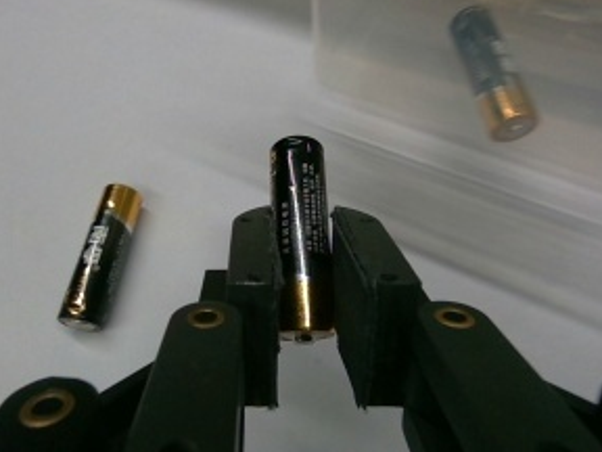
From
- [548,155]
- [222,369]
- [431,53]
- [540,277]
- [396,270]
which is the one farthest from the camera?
[431,53]

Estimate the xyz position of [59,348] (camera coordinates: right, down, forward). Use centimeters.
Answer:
(-7.6, 3.9, 13.7)

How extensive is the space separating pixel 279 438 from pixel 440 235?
0.265 ft

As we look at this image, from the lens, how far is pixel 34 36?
0.21 metres

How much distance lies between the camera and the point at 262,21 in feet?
0.69

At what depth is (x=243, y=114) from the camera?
183mm

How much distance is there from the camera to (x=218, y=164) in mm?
171

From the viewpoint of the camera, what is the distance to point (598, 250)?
150 millimetres

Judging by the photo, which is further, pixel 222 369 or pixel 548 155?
pixel 548 155

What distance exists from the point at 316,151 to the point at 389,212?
0.166 feet

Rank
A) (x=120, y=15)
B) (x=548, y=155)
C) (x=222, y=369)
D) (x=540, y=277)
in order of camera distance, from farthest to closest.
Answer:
(x=120, y=15)
(x=548, y=155)
(x=540, y=277)
(x=222, y=369)

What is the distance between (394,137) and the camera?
0.17 meters

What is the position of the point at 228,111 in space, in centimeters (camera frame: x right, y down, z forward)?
(-3.0, -4.7, 18.4)

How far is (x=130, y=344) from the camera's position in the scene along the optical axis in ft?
0.45

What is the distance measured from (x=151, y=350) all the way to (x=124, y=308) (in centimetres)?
1.7

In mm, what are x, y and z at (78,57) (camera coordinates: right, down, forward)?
(-105, -80, 204)

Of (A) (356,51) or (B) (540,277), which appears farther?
(A) (356,51)

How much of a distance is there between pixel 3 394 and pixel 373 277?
0.12 meters

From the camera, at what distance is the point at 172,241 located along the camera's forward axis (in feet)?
0.51

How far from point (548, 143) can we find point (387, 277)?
125 mm

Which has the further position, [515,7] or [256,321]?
[515,7]

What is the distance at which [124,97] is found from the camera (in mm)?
191

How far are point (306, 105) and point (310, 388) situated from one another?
109 millimetres
